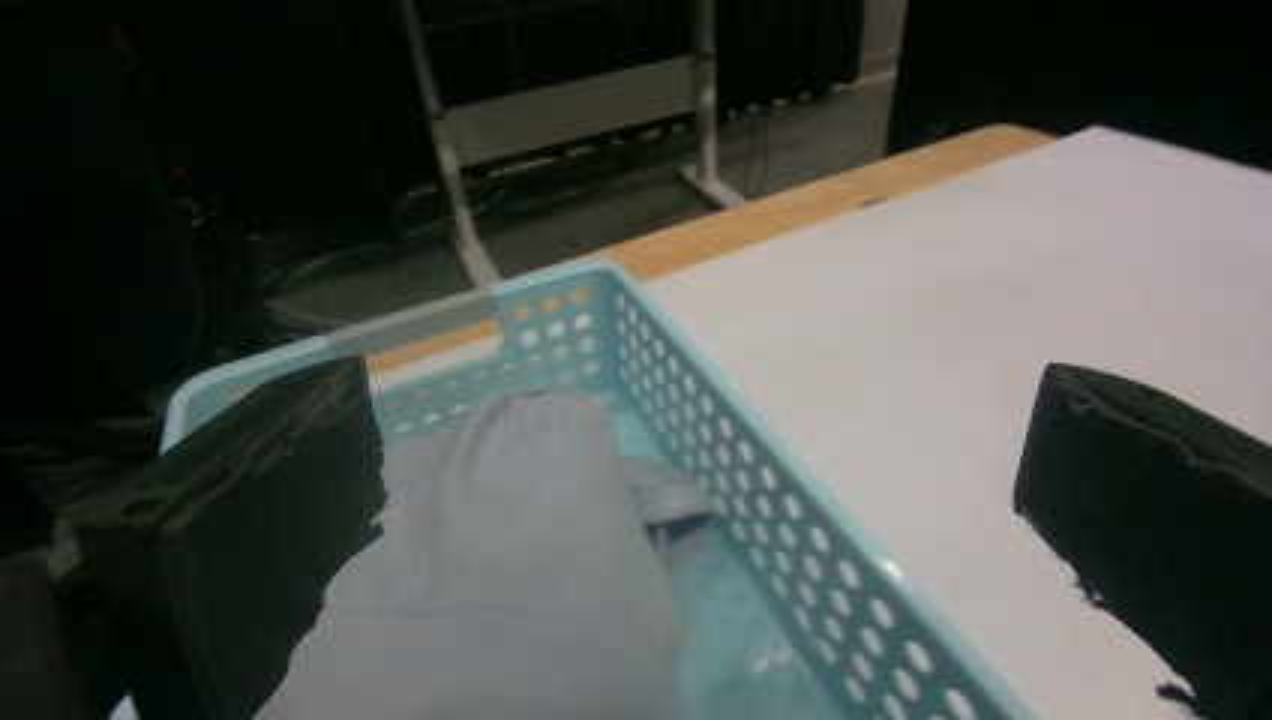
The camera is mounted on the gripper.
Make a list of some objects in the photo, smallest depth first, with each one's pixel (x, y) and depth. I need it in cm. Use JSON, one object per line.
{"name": "gray folded cloth", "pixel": [514, 571], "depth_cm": 17.7}
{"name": "light blue plastic basket", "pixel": [793, 610], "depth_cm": 24.8}
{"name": "white metal stand", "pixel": [577, 109], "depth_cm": 181.0}

